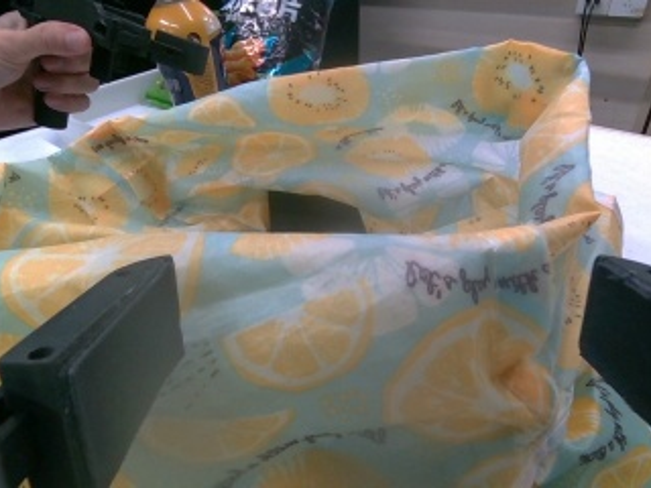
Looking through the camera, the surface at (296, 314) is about 11.5 cm away.
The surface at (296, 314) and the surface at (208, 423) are 3.8 cm apart.
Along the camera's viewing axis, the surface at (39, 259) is 11.6 cm out.
